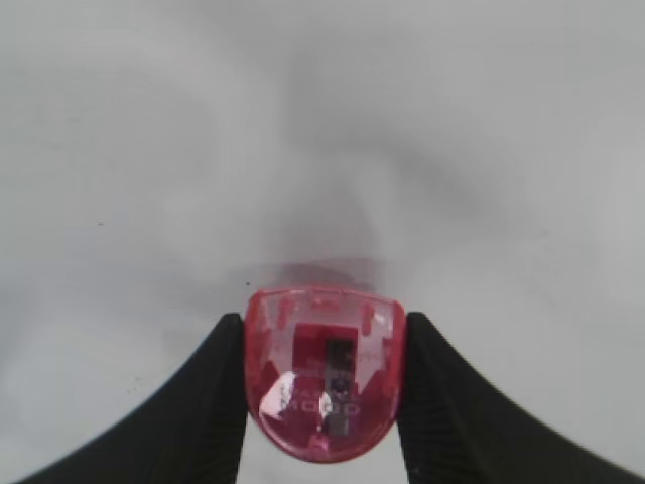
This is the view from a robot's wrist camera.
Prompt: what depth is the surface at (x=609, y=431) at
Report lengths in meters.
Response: 0.168 m

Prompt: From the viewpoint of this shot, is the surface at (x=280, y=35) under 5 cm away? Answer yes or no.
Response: no

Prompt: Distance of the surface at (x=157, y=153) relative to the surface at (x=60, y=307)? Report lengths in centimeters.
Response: 5.0 cm

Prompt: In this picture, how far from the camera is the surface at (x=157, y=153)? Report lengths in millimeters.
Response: 114 mm

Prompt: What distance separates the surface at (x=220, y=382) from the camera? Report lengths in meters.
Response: 0.086 m

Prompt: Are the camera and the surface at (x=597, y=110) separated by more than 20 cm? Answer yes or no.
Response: no

